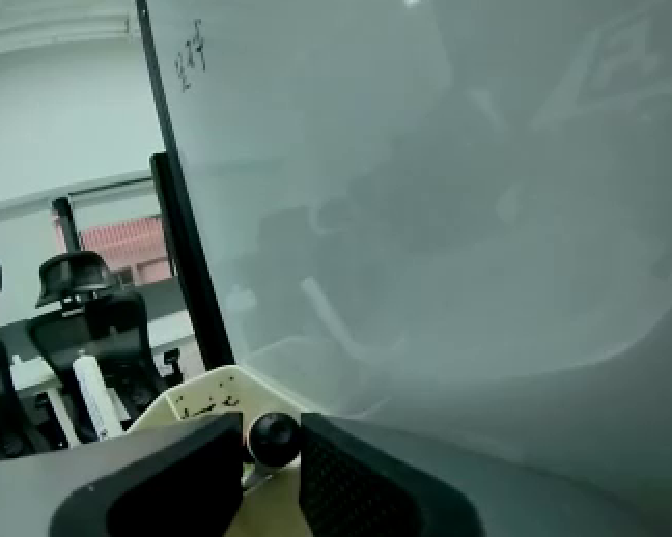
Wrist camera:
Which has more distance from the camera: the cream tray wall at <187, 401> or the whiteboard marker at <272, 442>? the cream tray wall
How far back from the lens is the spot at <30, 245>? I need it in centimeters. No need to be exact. 151 cm
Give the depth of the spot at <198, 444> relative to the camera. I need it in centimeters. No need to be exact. 8 cm
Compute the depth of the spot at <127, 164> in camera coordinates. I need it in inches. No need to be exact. 73 in
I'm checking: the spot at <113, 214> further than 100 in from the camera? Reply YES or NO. NO
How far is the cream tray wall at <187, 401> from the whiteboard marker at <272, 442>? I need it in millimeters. 122 mm
